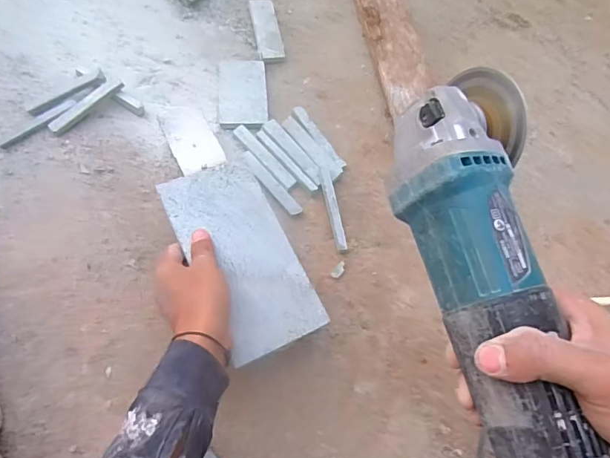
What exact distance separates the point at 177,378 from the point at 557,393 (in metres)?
0.238

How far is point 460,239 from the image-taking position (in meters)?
0.274

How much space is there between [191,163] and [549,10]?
57.0cm

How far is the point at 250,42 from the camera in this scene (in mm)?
633

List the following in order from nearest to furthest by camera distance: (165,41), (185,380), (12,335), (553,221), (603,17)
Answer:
(185,380), (12,335), (553,221), (165,41), (603,17)

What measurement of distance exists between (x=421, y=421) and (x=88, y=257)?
0.386m

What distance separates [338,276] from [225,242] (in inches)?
5.21

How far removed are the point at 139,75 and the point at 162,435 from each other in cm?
45.7

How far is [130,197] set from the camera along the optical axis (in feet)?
1.759

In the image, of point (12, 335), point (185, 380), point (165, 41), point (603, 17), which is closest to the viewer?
point (185, 380)

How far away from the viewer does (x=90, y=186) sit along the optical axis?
539 millimetres

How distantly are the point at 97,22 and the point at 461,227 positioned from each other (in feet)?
1.926

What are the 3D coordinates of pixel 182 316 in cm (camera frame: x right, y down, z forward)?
(-9.9, 7.0, 38.0)

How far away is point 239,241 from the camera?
18.62 inches

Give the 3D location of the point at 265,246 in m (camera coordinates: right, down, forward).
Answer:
(-0.040, 0.018, 0.474)

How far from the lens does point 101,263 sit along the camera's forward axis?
511 millimetres

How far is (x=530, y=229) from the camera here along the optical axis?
561mm

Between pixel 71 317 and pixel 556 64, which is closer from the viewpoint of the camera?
pixel 71 317

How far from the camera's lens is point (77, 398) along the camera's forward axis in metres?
0.462

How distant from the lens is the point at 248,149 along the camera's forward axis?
22.19 inches

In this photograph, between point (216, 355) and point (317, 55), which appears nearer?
point (216, 355)

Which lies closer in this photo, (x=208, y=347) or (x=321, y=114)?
(x=208, y=347)

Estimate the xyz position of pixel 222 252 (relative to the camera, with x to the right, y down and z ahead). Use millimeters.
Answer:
(-81, 23, 464)
